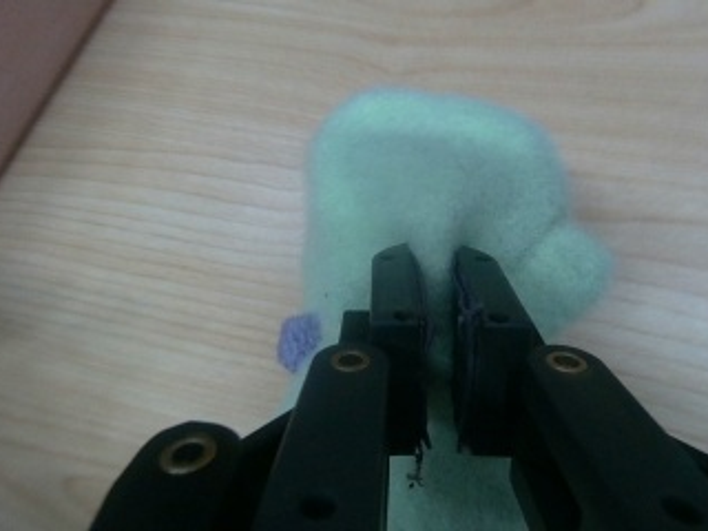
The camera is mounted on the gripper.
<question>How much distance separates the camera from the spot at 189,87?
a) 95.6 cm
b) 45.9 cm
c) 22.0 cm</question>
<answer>c) 22.0 cm</answer>
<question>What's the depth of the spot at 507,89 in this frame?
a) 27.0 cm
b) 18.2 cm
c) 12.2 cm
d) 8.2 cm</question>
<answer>b) 18.2 cm</answer>
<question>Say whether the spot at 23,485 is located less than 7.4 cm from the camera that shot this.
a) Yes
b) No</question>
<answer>b) No</answer>
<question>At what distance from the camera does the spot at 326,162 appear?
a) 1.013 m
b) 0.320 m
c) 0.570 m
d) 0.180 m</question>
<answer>d) 0.180 m</answer>
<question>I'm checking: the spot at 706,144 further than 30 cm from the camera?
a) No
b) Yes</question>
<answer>a) No</answer>
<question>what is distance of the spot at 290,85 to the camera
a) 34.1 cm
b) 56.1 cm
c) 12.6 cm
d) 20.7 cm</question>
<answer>d) 20.7 cm</answer>
